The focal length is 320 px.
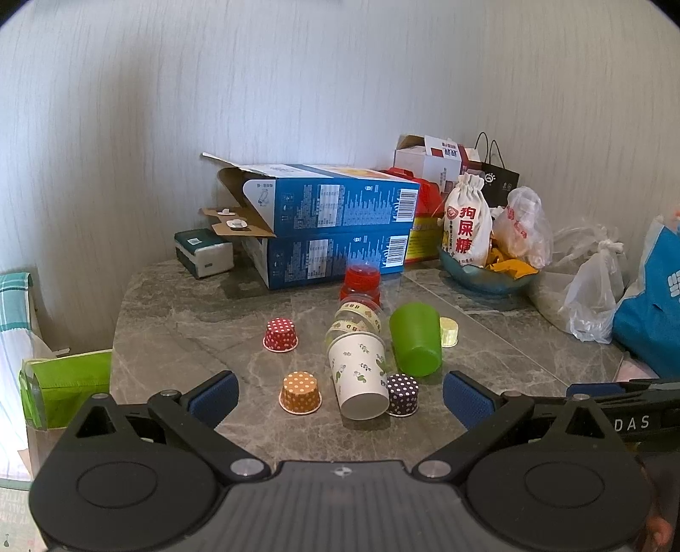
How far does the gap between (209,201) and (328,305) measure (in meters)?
0.391

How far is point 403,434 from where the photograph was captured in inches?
12.46

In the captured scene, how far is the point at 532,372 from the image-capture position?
0.416 m

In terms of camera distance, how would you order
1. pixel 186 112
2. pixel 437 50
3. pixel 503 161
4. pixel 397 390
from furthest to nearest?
pixel 503 161
pixel 437 50
pixel 186 112
pixel 397 390

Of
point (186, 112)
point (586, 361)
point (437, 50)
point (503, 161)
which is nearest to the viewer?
point (586, 361)

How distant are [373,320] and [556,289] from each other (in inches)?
17.32

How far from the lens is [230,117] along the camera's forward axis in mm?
599

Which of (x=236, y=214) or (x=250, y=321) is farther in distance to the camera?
(x=236, y=214)

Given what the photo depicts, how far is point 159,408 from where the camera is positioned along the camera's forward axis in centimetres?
7.7

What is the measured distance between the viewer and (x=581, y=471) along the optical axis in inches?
1.76

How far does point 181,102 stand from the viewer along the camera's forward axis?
524 millimetres

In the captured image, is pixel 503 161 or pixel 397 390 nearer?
pixel 397 390

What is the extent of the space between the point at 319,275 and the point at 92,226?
1.752 feet

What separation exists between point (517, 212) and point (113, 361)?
0.763m

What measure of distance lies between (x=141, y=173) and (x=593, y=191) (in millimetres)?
1209

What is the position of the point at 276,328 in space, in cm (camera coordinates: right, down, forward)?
(-8.6, 3.6, 42.0)

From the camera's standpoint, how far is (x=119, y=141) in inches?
19.29

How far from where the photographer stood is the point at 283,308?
1.723ft

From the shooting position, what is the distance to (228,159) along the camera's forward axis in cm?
64.5

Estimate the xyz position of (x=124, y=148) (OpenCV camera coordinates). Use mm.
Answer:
(-461, -330, 504)

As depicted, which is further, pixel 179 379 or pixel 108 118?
pixel 108 118

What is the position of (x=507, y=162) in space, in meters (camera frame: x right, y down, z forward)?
(0.588, -0.489, 0.925)

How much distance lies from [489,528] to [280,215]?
511 mm
